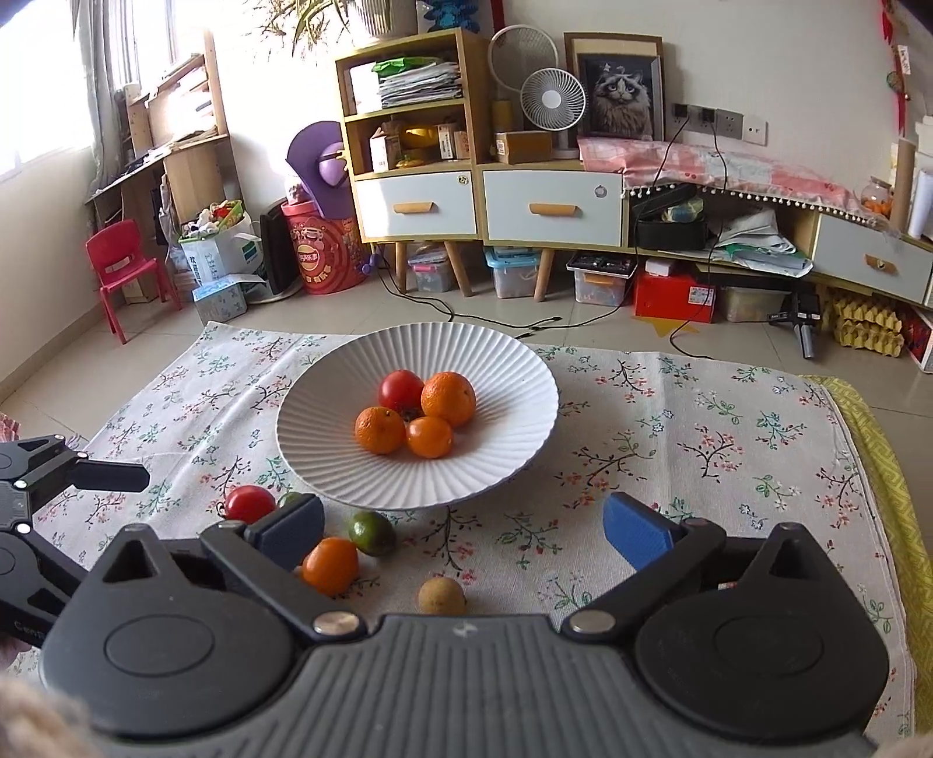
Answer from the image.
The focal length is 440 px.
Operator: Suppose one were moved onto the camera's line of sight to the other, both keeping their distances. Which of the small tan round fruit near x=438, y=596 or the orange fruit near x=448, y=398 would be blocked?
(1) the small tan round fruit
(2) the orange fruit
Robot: 2
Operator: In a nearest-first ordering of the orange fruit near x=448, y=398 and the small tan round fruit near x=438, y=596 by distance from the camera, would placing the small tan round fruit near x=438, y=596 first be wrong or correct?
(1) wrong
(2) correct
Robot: 2
